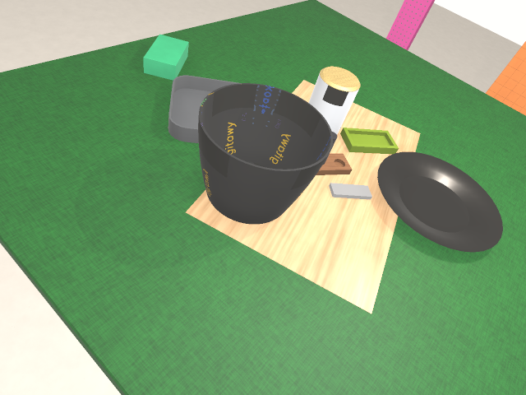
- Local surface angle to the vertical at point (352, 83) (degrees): 88 deg
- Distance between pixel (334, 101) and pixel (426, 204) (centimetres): 23.5 centimeters
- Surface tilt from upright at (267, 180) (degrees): 5 deg
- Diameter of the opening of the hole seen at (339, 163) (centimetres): 2.0 centimeters
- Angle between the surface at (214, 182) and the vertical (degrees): 11 deg
